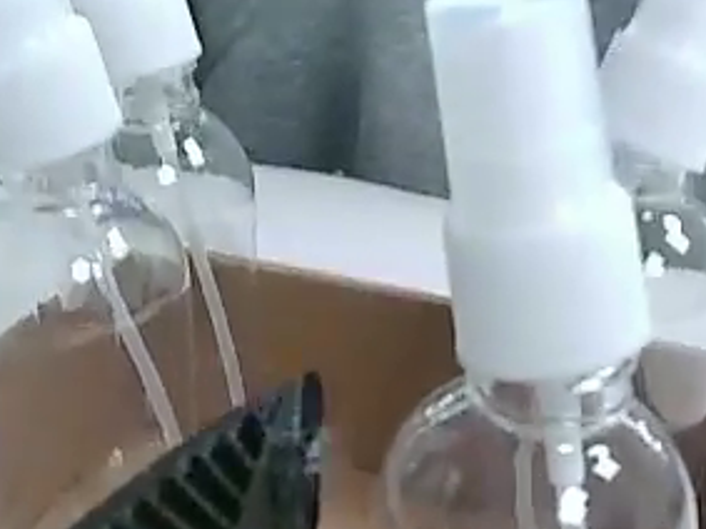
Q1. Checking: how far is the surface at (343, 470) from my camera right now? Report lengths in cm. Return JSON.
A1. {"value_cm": 28.5}

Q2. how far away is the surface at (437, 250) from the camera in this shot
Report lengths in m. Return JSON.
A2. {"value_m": 0.417}

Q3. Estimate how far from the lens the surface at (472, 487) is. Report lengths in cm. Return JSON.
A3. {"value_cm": 13.8}

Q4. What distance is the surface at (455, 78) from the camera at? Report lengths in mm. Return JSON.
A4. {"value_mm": 128}

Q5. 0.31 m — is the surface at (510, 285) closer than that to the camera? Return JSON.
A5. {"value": true}

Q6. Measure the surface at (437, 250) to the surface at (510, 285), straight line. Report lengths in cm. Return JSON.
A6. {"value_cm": 28.7}

